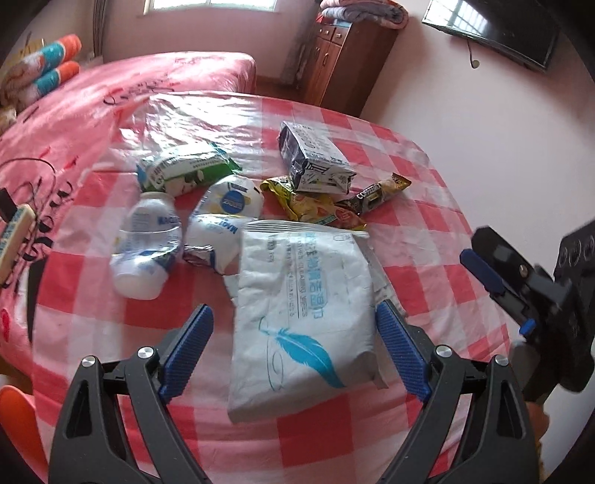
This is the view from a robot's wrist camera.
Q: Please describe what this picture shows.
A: A gripper with blue-padded fingers is positioned around a white packet bearing a blue feather design, on a red and white checked surface with other packaged items and bottles, in a room with a bed and a cabinet.
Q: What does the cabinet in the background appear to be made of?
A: The cabinet appears to be made of wood.
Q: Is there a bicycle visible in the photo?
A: No, there is not.
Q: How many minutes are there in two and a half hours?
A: There are 150 minutes in two and a half hours.
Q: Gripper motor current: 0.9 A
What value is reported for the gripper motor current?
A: 0.9 A
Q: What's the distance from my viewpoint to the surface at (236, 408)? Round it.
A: 0.09m
